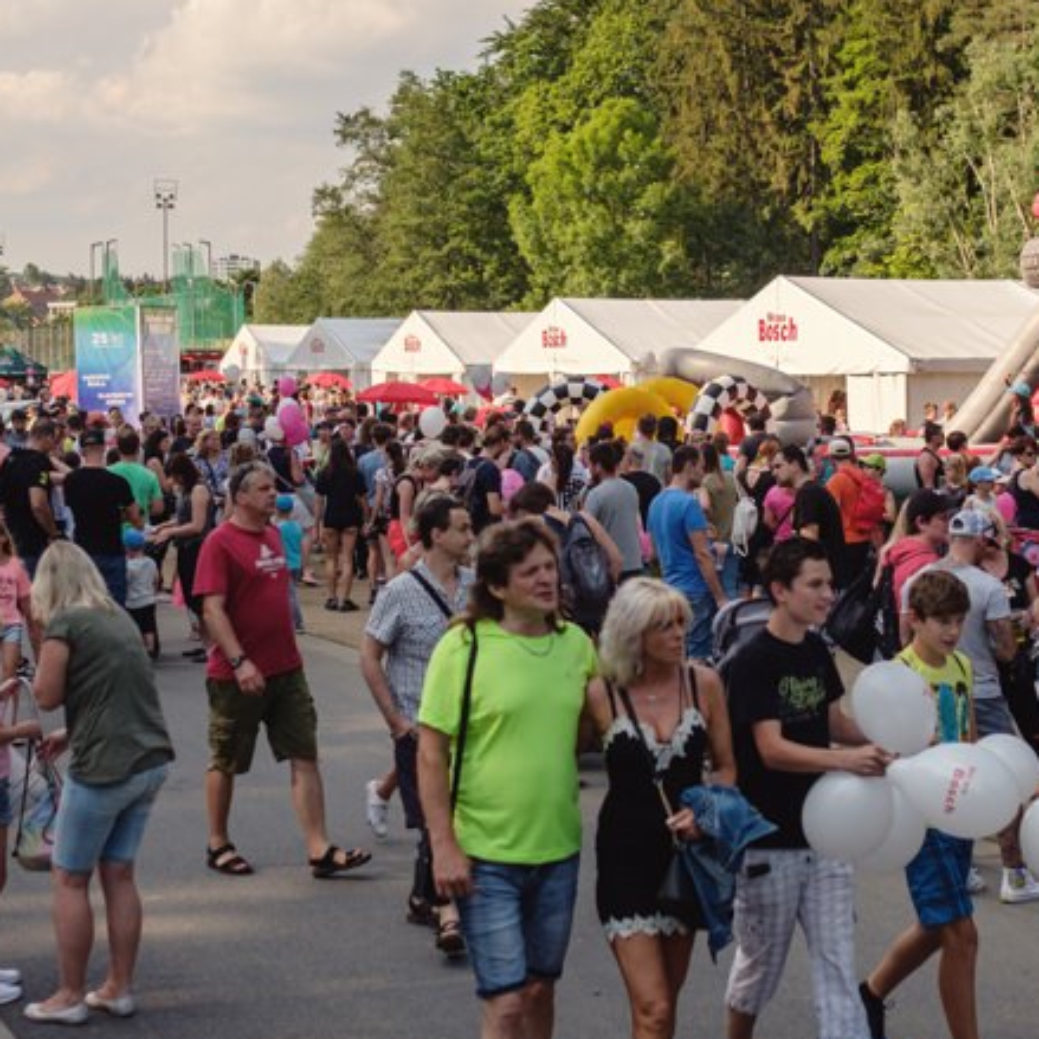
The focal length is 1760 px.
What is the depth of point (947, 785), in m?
5.19
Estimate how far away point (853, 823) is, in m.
4.90
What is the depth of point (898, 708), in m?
5.27
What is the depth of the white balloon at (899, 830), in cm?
512.1
